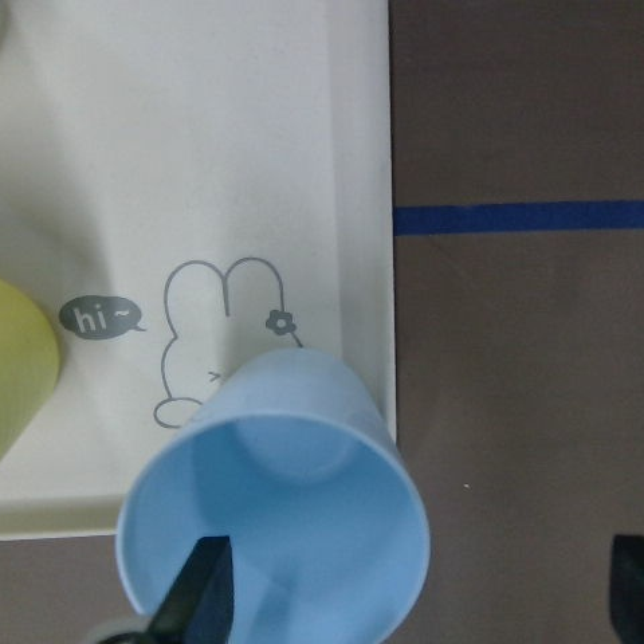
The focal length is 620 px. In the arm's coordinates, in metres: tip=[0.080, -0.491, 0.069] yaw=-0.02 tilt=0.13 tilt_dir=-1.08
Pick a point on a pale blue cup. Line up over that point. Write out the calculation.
Pale blue cup: pixel (287, 466)
Going straight down, the gripper lands at: (426, 543)
Error right in the picture ≈ -0.044 m
Error up in the picture ≈ -0.014 m, after correcting for the viewing angle (in raw pixels, the point is above the landing spot)
Picture right, in the arm's axes = (cos(yaw), sin(yaw)) = (cos(-0.02), sin(-0.02)) = (1.000, -0.020)
Picture up, in the arm's axes = (-sin(yaw), cos(yaw)) = (0.020, 1.000)
Move = error right × picture right + error up × picture up = -0.044 × (1.000, -0.020) + (-0.014) × (0.020, 1.000) = (-0.044, -0.013) m
New position = tip + move = (0.080, -0.491) + (-0.044, -0.013) = (0.036, -0.504) m
Length of the move = √((-0.044)² + (-0.013)²) = 0.046 m
Lined up before the move (within 0.02 m)? 0.046 ≥ 0.02, so no
